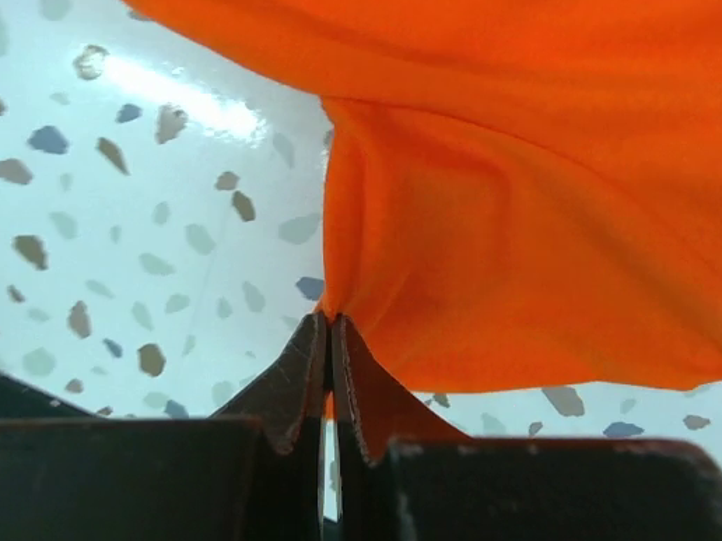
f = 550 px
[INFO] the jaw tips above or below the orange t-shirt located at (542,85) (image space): below
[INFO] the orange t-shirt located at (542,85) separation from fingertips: 4.4 in
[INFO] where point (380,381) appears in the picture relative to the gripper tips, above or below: below
